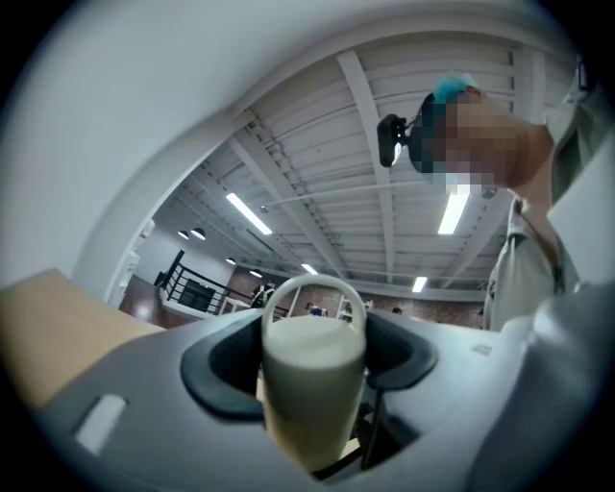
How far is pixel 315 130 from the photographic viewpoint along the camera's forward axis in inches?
56.74

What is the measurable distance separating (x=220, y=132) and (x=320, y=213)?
6.737 ft

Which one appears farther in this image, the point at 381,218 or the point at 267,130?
the point at 381,218

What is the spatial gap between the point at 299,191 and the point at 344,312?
3682 mm

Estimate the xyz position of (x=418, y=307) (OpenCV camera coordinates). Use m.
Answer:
(3.316, 2.024, 3.558)

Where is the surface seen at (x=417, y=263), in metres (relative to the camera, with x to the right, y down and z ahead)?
(2.698, 0.561, 3.099)

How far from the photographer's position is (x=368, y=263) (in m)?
3.881

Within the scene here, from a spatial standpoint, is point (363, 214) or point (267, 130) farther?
point (363, 214)

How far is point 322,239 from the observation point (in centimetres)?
329.9

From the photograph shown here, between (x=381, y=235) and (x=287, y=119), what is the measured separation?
2.513 m

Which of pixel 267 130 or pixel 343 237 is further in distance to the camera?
pixel 343 237

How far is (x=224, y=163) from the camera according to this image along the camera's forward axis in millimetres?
2297

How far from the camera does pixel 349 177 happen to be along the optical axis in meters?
1.868

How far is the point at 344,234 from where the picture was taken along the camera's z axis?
10.176ft

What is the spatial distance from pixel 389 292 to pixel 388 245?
7.979 feet

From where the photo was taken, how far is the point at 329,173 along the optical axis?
6.294ft

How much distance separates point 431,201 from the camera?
66.28 inches

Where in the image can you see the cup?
(312, 375)
